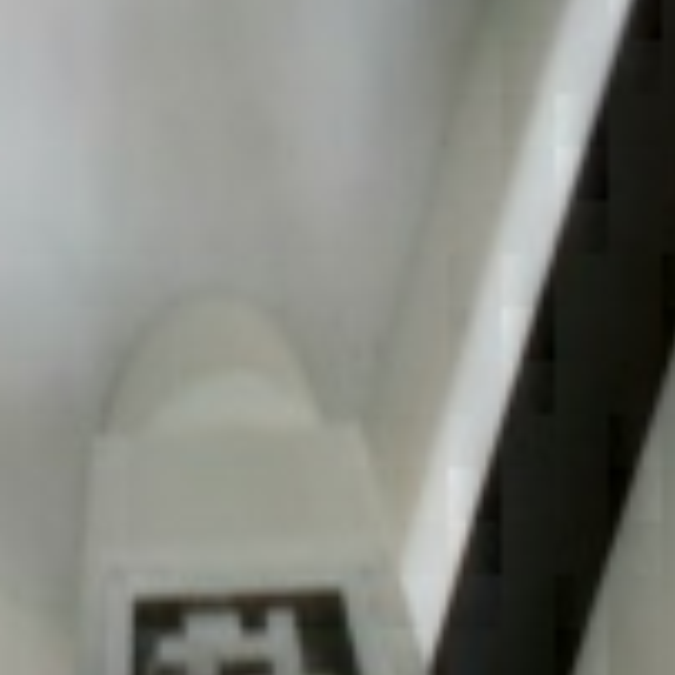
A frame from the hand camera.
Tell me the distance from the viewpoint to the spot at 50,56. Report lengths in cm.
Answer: The depth is 13.7 centimeters.
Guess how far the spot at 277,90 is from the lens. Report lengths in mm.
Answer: About 144 millimeters from the camera.
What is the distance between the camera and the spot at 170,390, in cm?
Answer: About 13.4 centimeters.
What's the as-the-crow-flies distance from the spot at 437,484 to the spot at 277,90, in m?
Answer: roughly 0.039 meters
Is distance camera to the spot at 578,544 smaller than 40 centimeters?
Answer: Yes.
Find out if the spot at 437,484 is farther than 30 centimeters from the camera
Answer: No.
